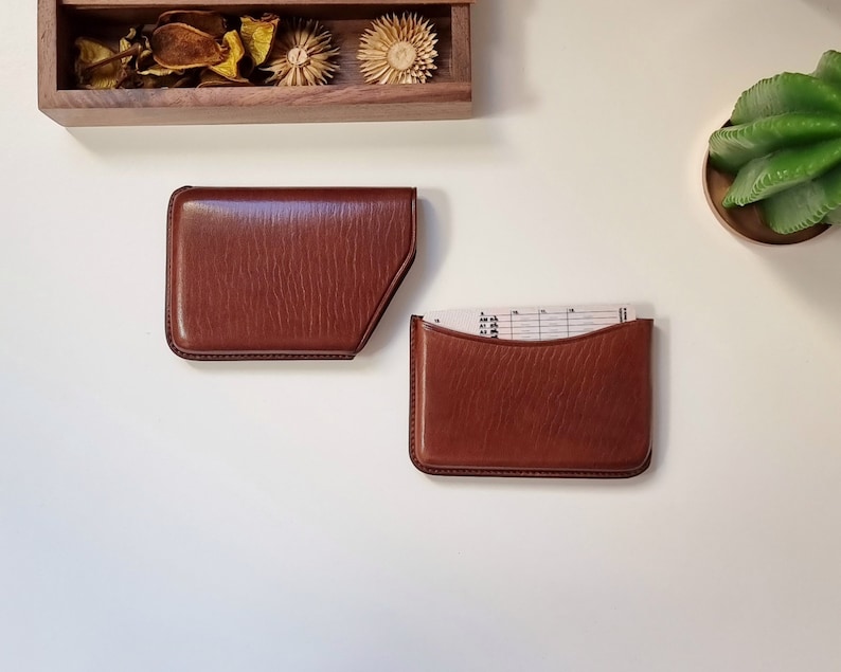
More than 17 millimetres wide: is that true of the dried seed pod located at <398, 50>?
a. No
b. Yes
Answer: b
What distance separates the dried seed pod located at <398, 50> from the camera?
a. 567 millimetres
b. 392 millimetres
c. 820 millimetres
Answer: b
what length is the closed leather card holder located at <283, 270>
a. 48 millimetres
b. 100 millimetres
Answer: b
